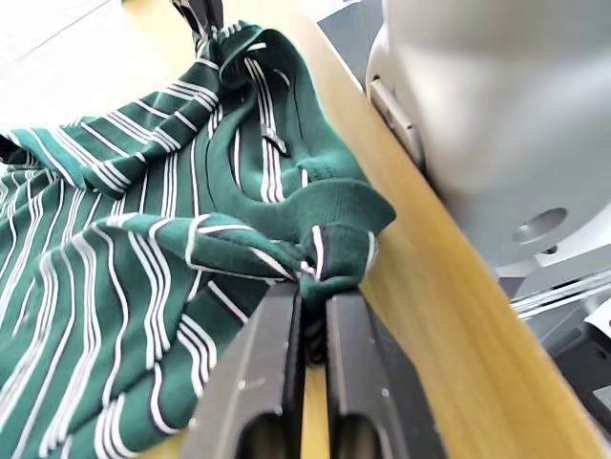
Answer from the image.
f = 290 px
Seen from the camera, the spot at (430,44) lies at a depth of 9.6 centimetres.
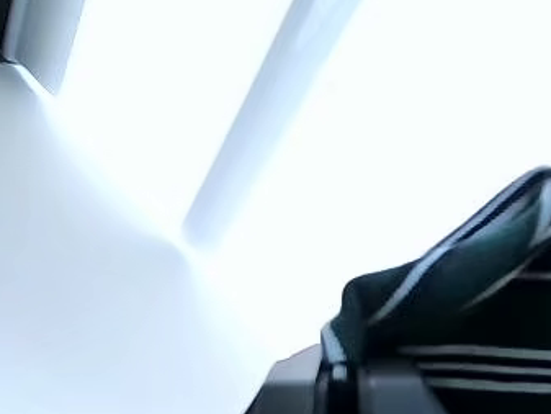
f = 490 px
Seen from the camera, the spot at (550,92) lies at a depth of 86.1 centimetres.
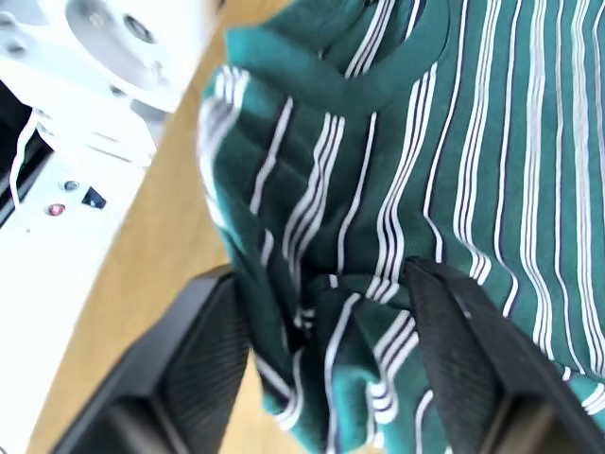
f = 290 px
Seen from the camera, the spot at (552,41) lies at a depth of 18.9 centimetres.
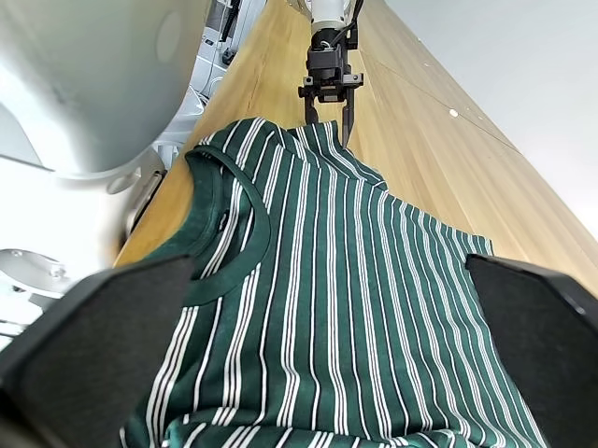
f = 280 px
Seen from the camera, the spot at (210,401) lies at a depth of 16.1 centimetres.
